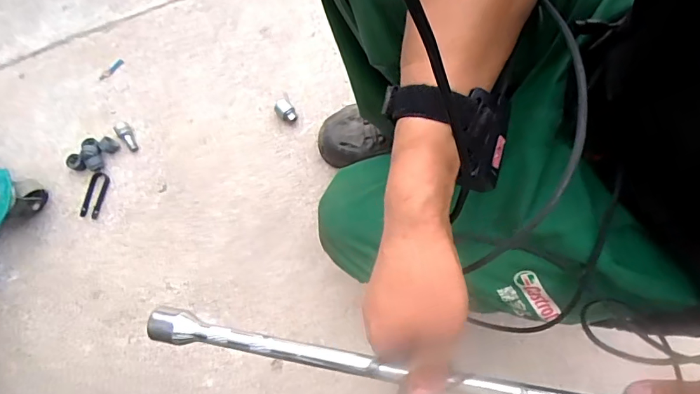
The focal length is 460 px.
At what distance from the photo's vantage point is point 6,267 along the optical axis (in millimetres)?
713

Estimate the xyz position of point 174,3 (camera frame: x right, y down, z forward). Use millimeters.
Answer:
(-313, -345, 822)

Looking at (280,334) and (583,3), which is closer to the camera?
(583,3)

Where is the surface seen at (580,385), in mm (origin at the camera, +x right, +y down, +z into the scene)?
(344, 281, 687)

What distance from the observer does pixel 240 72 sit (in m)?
0.798

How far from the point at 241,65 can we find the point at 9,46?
0.398 m

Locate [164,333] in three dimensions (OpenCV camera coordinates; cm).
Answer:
(-15.3, 11.2, 38.0)

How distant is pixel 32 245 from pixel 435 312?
70.5 centimetres

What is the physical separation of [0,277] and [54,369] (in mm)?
167

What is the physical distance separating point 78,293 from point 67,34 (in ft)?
1.469

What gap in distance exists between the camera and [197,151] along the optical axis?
0.768 metres

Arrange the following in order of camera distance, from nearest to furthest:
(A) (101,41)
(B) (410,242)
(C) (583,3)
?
(B) (410,242) → (C) (583,3) → (A) (101,41)

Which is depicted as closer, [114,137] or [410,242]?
[410,242]

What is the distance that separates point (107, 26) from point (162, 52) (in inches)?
4.61

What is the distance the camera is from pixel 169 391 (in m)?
0.679

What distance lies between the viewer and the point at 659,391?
10.60 inches

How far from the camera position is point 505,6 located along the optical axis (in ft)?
0.933

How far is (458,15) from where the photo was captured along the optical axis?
278 mm

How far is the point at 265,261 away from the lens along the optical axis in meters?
0.728

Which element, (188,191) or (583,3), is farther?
(188,191)

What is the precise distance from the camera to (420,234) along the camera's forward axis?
285mm

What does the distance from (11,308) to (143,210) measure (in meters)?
0.239

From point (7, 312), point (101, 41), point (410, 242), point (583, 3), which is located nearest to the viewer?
point (410, 242)
